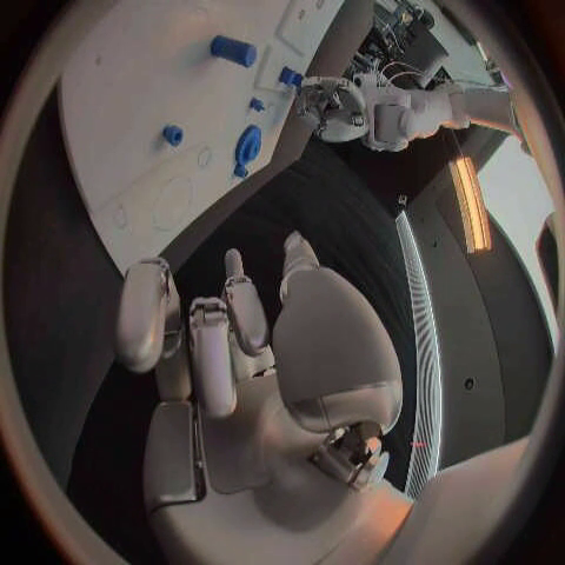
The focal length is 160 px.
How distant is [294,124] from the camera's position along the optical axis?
37.4 cm

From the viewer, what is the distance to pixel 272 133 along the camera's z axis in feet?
0.978

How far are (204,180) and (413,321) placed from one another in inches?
70.84

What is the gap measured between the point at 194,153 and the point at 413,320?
5.999ft

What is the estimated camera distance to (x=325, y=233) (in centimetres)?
102.9

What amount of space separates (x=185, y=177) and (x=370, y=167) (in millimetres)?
2531

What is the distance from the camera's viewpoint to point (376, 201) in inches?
73.08

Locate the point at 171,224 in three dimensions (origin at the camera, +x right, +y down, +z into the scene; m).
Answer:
(-0.149, -0.065, 0.187)

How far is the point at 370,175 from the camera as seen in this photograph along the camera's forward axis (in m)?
1.902

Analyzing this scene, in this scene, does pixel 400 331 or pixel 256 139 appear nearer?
pixel 256 139

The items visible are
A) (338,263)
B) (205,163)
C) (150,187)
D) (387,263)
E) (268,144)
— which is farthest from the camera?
(387,263)

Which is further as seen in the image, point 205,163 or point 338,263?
point 338,263

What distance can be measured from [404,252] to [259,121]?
2201mm

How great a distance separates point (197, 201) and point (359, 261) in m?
1.140

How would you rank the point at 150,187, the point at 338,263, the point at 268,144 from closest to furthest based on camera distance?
the point at 150,187
the point at 268,144
the point at 338,263

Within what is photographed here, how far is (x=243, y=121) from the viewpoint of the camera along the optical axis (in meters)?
0.192

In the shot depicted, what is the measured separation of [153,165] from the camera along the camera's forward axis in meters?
0.107

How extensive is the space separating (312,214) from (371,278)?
1.933 feet

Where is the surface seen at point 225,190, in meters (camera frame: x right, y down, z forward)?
(-0.102, -0.144, 0.280)

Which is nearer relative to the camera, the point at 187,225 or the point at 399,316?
the point at 187,225

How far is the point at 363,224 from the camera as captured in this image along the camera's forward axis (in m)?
1.362

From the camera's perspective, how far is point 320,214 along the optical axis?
3.584ft

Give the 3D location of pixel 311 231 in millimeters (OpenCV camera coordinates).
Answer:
(214, -260, 976)
